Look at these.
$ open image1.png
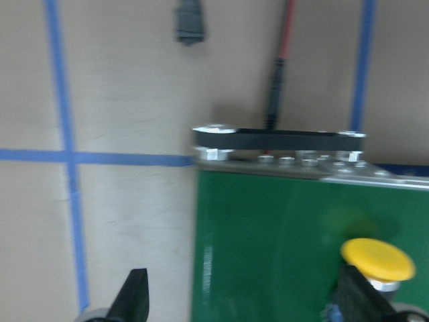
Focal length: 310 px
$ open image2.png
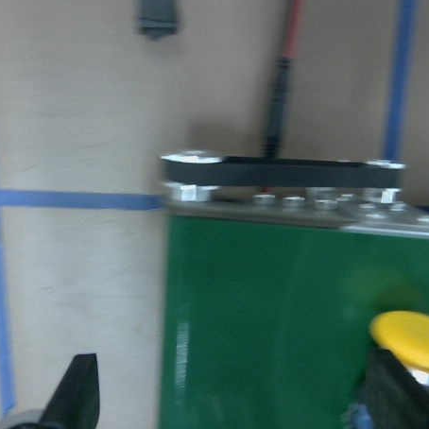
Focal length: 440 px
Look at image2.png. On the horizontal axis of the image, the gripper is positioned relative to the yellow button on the left.
